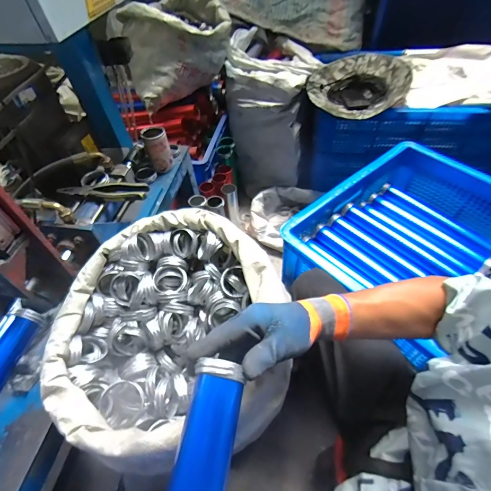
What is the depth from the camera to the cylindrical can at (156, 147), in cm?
82.0
